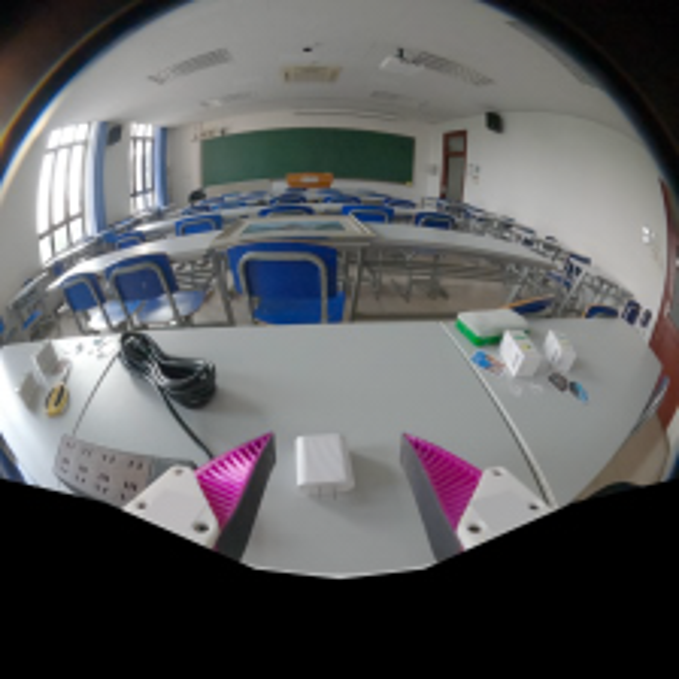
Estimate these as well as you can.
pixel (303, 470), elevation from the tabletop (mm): 27
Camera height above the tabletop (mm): 239
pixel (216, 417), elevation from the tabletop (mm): 0
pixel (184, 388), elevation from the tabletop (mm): 35
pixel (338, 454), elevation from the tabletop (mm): 27
